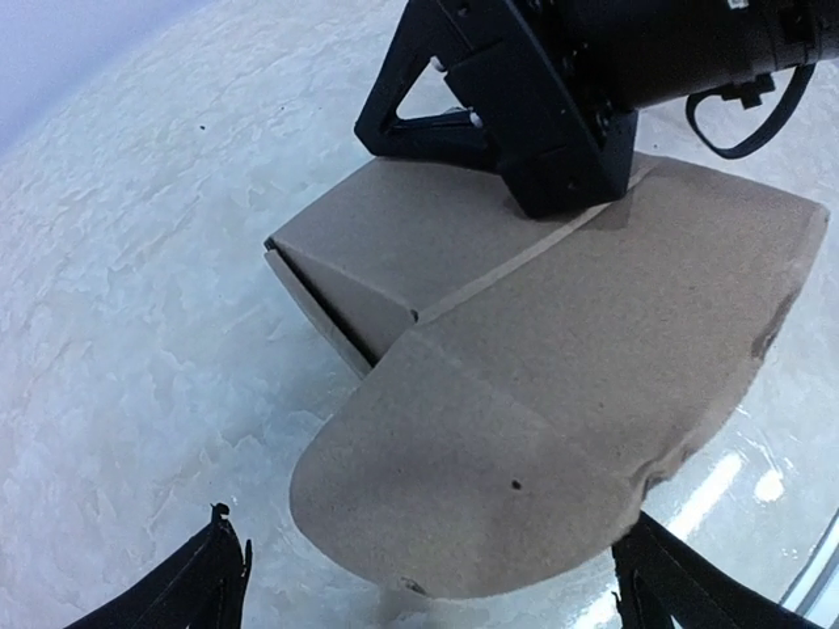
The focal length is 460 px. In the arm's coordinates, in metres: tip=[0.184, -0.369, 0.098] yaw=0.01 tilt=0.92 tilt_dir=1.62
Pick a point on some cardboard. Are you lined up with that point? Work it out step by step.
Cardboard: pixel (560, 359)
Going straight down, the gripper lands at: (426, 544)
Error right in the image ≈ 0.027 m
Error up in the image ≈ 0.033 m
Image right, in the arm's axes = (cos(yaw), sin(yaw)) = (cos(0.01), sin(0.01)) = (1.000, 0.010)
Image up, in the arm's axes = (-sin(yaw), cos(yaw)) = (-0.010, 1.000)
Move = error right * image right + error up * image up = 0.027 * (1.000, 0.010) + 0.033 * (-0.010, 1.000) = (0.027, 0.033) m
Target = tip + move = (0.184, -0.369) + (0.027, 0.033) = (0.211, -0.336) m
Distance to move = sqrt(0.027^2 + 0.033^2) = 0.043 m
Lined up (within 0.02 m)? 0.043 >= 0.02, so no
